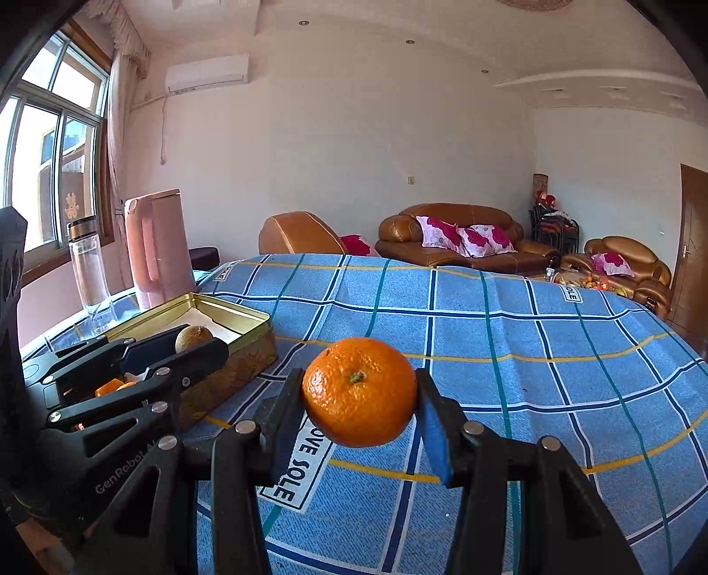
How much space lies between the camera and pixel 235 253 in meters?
2.365

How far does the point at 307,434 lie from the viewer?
7.94 inches

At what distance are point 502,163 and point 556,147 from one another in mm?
1180

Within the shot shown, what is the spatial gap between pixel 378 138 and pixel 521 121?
106.37 inches

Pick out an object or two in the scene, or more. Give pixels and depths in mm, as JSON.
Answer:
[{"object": "blue cloth", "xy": [531, 354], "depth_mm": 276}, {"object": "orange", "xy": [359, 392], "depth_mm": 91}]

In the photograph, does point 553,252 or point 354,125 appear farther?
point 553,252

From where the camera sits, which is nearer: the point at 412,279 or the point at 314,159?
the point at 412,279

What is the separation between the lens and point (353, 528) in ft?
0.411

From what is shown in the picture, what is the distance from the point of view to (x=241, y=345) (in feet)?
0.796

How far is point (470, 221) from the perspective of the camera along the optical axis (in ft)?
9.165

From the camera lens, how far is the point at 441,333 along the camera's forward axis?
0.331 meters

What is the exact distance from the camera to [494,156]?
3019 millimetres

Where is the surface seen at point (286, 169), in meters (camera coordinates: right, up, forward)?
(-0.658, 1.264, 2.255)

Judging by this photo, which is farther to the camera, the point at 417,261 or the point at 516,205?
the point at 516,205

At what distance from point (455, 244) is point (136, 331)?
2.434 m

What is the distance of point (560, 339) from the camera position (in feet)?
0.927

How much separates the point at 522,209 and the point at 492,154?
106.4 cm

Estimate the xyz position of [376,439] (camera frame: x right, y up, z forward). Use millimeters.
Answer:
(7, -49, 90)
